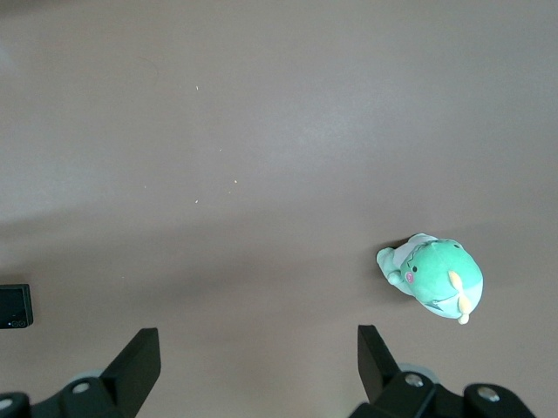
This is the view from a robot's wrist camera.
From the viewpoint of this photo, the green plush toy is 18.3 inches away.
From one end to the other, the green plush toy is roughly 5.7 inches.
Width-wise, the green plush toy comes in at 3.8 inches.
